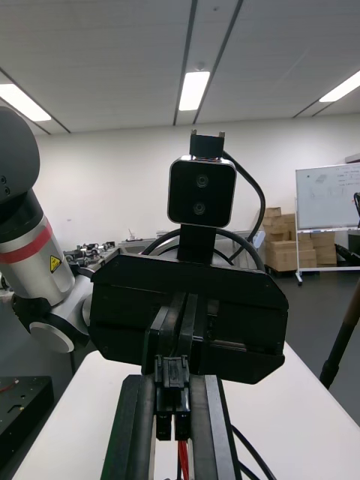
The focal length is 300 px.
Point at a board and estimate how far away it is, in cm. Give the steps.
Location: (322, 197)
Edge pixels: (327, 166), (330, 227)
Size in pixels = √((330 - 327)² + (227 - 166)²) = 61 px
Physical size ≈ 83.0 cm
Depth = focal length · physical size / size in pixels = 300 · 83.0 / 61 = 408.2 cm
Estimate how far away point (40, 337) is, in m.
0.391
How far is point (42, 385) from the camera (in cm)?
187.9
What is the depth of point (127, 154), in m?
4.969
